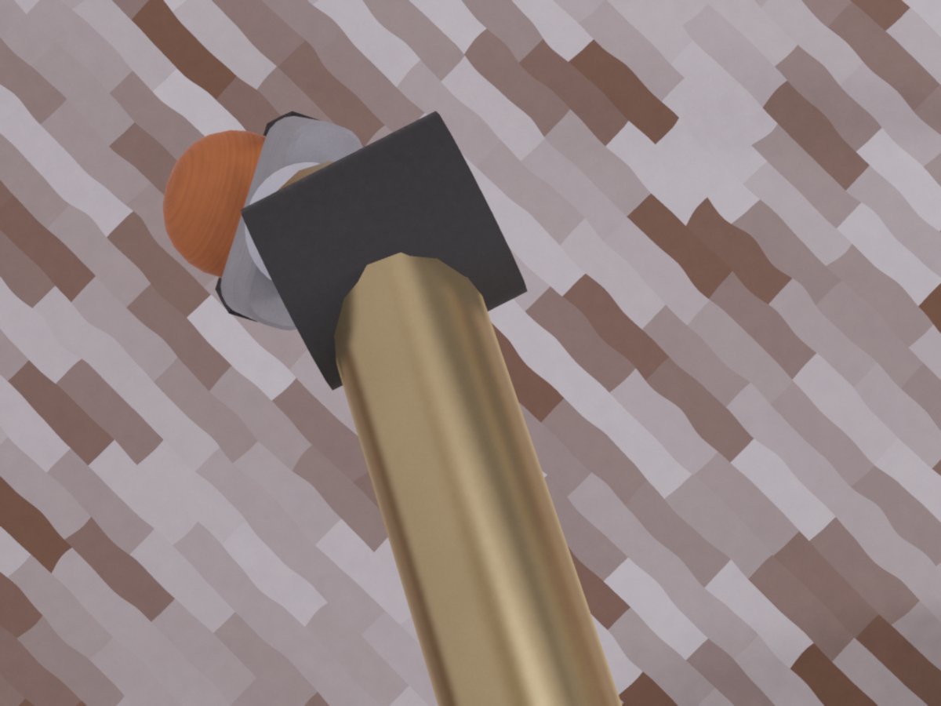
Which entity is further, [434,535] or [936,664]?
[936,664]

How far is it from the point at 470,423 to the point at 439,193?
100mm

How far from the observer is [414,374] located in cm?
101.4

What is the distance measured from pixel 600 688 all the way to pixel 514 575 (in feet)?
0.170

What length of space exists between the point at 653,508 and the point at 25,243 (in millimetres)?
381

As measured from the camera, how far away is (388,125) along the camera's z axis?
4.890ft

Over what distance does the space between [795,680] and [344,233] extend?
0.542m

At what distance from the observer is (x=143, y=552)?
1.483 m

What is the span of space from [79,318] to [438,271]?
48.9cm

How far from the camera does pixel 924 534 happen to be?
148.3 centimetres

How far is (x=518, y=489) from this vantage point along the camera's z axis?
989 mm

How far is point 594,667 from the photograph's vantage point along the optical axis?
952 mm

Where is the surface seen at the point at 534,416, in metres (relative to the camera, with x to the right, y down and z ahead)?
(0.036, 0.035, 1.485)

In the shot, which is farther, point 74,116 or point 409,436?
point 74,116

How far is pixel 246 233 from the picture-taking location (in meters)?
1.173

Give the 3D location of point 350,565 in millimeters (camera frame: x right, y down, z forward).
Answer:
(-67, 118, 1483)

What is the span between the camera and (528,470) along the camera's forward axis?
100.1 cm

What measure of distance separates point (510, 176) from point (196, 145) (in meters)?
0.270

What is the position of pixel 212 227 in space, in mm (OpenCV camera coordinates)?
(-121, -59, 1248)

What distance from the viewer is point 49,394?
1.486 m
